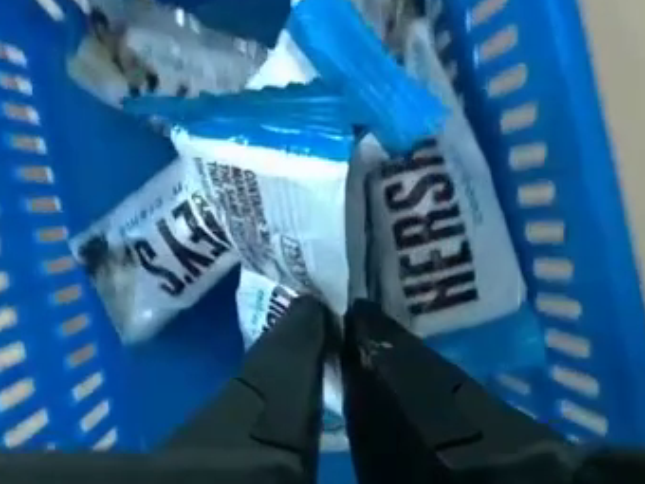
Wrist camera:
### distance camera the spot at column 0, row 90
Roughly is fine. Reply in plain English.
The spot at column 0, row 90 sits about 13 cm away.

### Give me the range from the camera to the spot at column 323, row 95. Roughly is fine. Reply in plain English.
Around 10 cm.

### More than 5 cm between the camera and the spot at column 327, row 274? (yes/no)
Yes

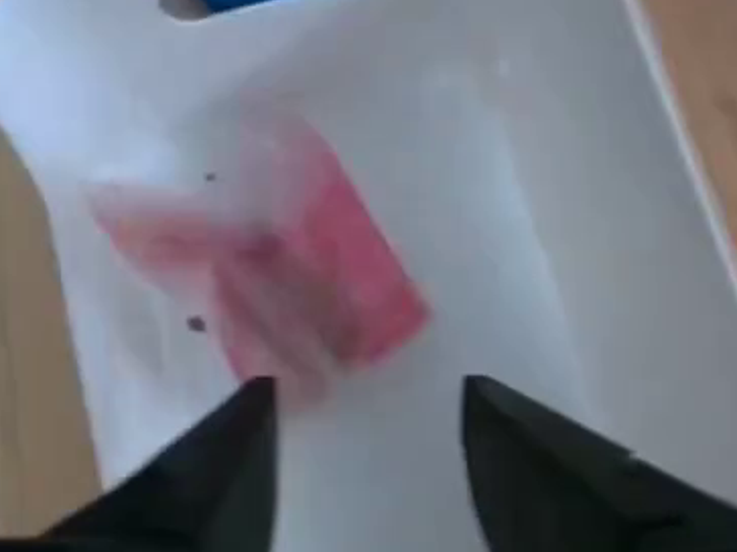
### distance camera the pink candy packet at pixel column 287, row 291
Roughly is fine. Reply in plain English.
The pink candy packet at pixel column 287, row 291 sits about 20 cm away.

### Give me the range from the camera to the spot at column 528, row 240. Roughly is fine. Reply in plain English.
Around 21 cm.

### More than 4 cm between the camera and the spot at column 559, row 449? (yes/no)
Yes

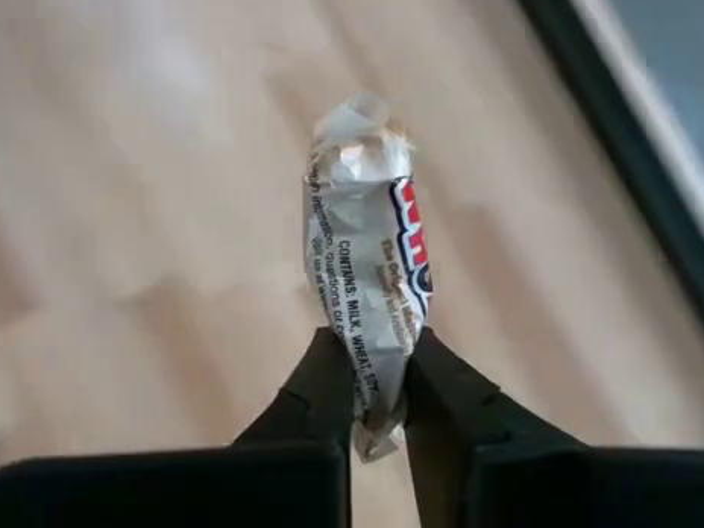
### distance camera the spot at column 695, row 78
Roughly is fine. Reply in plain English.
The spot at column 695, row 78 sits about 27 cm away.

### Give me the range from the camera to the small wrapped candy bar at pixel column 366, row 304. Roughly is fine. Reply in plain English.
Around 9 cm.

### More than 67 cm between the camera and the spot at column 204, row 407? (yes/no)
No

